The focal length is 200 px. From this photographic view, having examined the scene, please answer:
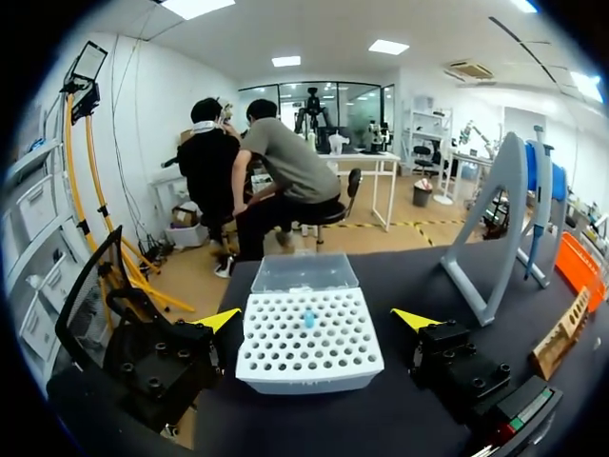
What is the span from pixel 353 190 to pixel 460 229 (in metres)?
1.72

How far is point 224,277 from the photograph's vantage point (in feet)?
4.76

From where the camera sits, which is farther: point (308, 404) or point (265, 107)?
point (265, 107)

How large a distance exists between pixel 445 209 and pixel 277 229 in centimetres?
222.6

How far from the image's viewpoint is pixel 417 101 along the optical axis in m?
3.26

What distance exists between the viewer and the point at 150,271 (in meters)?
1.47

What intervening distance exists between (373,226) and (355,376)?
6.499 ft

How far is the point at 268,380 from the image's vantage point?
5.32 inches

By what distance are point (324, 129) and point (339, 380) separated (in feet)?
6.28

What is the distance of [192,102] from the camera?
7.453 feet

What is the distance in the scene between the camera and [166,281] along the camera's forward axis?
4.519 feet

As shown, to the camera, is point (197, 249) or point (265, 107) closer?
point (265, 107)

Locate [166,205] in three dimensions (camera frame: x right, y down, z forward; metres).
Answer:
(-1.694, -0.382, 1.844)

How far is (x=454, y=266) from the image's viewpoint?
0.32 metres

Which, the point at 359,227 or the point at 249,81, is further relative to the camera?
the point at 249,81

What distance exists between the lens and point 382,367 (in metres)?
0.14

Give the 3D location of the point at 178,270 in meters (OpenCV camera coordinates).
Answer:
(-1.223, 0.290, 1.500)

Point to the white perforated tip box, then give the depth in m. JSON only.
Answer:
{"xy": [309, 352], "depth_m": 0.159}
